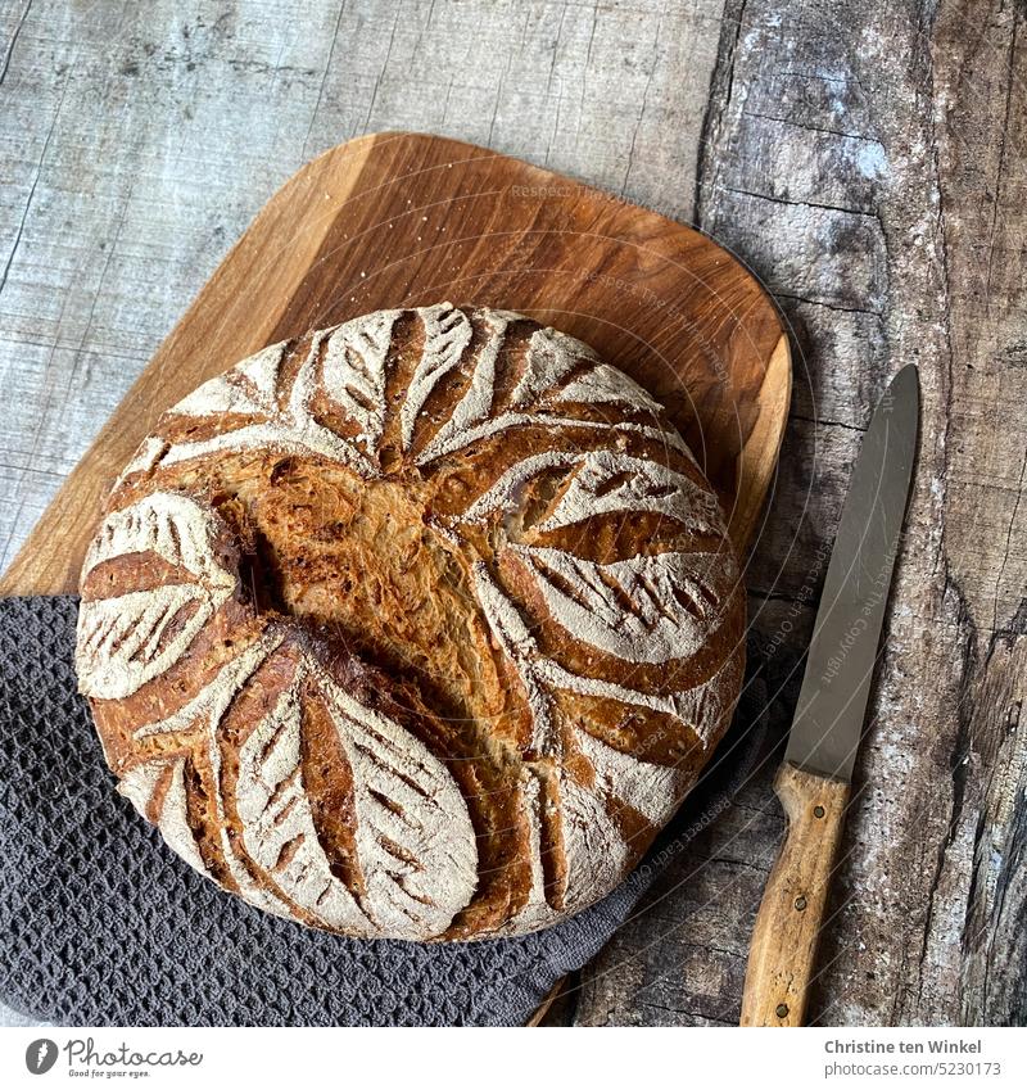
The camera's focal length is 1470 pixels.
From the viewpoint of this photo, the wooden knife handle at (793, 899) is 58.6cm away.
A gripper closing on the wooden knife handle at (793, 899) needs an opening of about 2.4cm.
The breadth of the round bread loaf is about 23.7cm.
